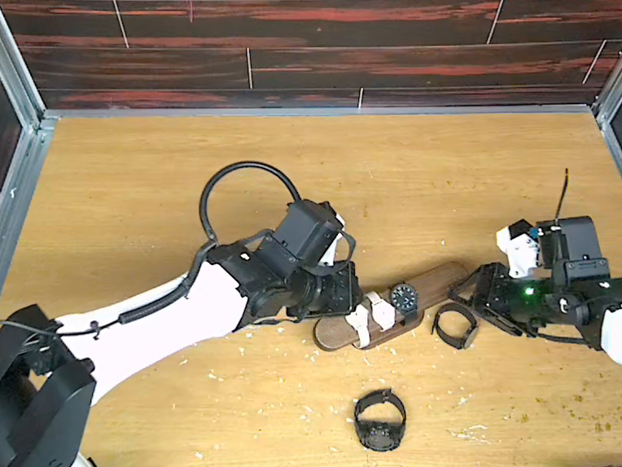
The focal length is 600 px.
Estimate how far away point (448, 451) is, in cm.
82.2
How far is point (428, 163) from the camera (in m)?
1.143
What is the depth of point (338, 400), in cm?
86.5
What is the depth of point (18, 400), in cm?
47.1
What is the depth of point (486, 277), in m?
0.789
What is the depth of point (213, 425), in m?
0.846
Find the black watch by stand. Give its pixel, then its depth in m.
(436, 327), 0.924 m
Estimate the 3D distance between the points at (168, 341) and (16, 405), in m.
0.127
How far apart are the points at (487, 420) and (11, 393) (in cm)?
65.0
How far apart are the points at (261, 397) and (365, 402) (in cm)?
15.0
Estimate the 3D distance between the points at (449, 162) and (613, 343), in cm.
58.3
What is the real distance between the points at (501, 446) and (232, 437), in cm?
37.4
